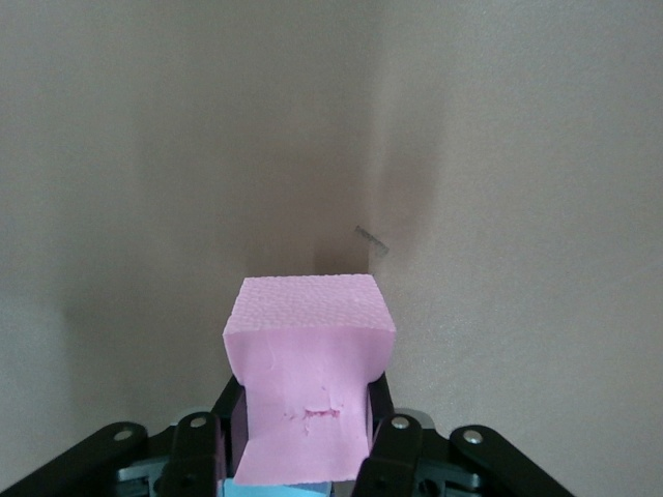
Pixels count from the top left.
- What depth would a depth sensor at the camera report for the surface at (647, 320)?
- 19.2 centimeters.
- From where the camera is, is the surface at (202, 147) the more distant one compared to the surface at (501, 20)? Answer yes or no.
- Yes.
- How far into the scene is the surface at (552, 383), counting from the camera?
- 20.6 centimeters.
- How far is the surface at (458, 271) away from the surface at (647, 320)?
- 9.3 centimeters.
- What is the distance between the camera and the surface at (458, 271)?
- 19.8 centimeters.
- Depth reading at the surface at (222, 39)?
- 18.5 centimeters.
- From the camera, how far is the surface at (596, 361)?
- 20.0 centimeters.
